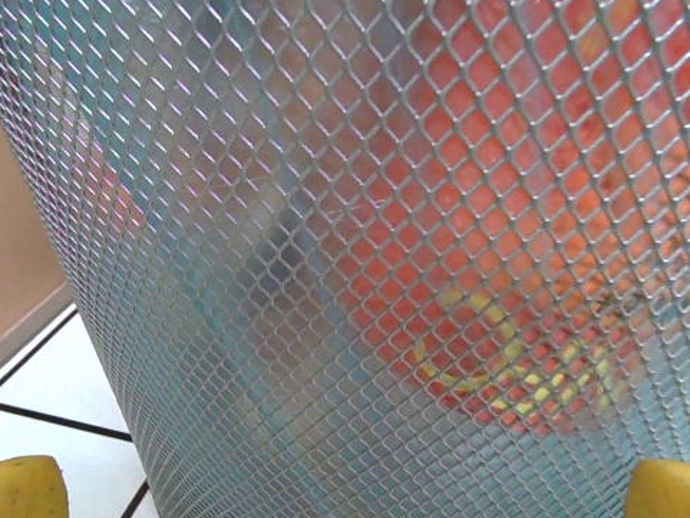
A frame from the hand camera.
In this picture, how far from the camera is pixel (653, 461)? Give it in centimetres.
It's about 8.8 cm away.
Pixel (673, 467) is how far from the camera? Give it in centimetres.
That's 8.4 cm.
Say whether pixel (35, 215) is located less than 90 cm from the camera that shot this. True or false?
True
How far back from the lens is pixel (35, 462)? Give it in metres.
Looks like 0.085 m.
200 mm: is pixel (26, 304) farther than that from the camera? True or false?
True
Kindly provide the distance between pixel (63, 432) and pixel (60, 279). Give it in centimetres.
Around 20.1 cm, point to point.
